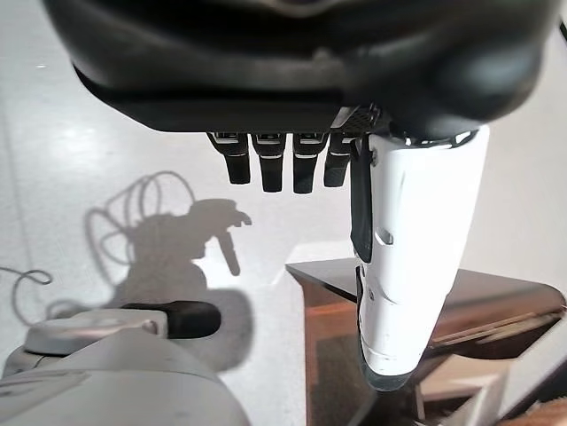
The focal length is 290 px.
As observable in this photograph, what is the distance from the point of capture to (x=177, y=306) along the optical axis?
0.511m

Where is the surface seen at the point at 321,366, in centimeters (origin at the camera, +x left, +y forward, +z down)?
(-6.1, 58.9, 32.0)

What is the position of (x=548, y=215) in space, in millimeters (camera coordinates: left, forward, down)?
(-790, 878, 18)

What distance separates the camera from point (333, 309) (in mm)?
616

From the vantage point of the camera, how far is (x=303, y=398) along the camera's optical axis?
568 millimetres

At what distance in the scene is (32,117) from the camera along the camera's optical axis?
0.511 meters

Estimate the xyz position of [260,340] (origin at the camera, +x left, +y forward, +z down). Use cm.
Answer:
(6.1, 56.3, 25.6)

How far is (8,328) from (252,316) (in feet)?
1.295

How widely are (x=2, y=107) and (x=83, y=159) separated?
0.508 ft

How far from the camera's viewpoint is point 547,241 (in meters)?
0.857

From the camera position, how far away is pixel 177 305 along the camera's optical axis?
0.514 m

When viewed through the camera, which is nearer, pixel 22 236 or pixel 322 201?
pixel 22 236

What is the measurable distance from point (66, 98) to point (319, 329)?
0.663 meters

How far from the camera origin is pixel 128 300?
1.677 feet

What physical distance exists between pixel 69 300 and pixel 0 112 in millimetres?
349

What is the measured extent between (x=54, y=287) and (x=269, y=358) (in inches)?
15.68

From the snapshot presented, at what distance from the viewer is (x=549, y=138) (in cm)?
94.1

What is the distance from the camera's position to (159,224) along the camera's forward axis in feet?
1.796

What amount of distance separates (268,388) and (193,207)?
378 millimetres
